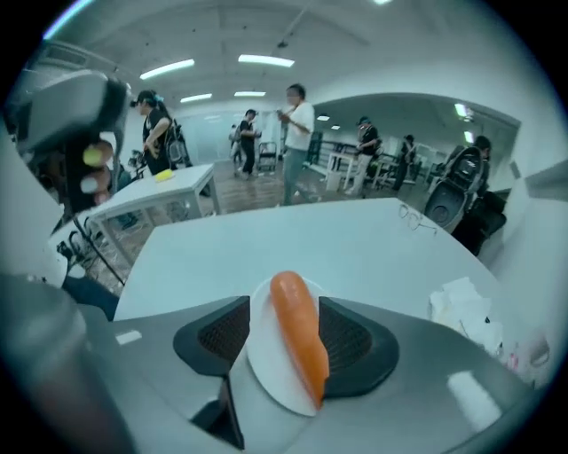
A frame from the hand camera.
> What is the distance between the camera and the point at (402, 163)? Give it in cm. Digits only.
283.6
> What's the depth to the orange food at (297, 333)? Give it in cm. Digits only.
12.6
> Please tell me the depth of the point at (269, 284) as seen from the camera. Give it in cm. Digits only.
20.6
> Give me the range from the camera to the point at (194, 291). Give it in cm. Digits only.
18.5
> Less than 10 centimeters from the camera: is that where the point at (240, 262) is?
no
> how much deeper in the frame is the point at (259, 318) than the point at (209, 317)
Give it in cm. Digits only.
10.2
